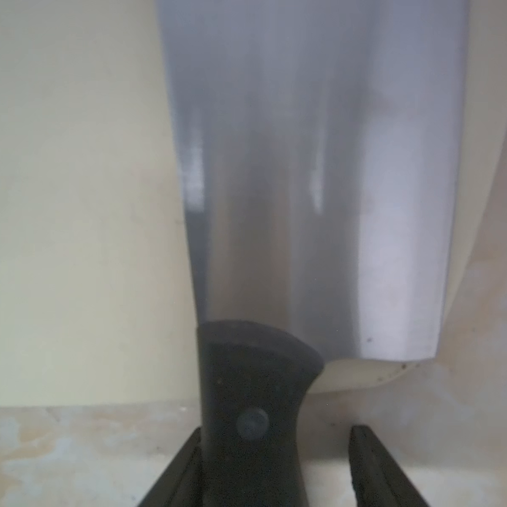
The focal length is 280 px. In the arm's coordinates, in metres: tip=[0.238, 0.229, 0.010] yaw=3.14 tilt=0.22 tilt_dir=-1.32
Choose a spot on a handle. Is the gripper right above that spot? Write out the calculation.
Handle: pixel (252, 417)
Spot straight below the gripper: (283, 422)
Error right in the image ≈ -0.007 m
Error up in the image ≈ 0.018 m
Image right, in the arm's axes = (cos(yaw), sin(yaw)) = (cos(3.14), sin(3.14)) = (-1.000, 0.002)
Image up, in the arm's axes = (-sin(yaw), cos(yaw)) = (-0.002, -1.000)
Move = error right × image right + error up × image up = -0.007 × (-1.000, 0.002) + 0.018 × (-0.002, -1.000) = (0.007, -0.018) m
Target = tip + move = (0.238, 0.229) + (0.007, -0.018) = (0.245, 0.211) m
Distance to move = √(0.007² + (-0.018)²) = 0.019 m
Lined up (within 0.02 m)? 0.019 < 0.02, so yes
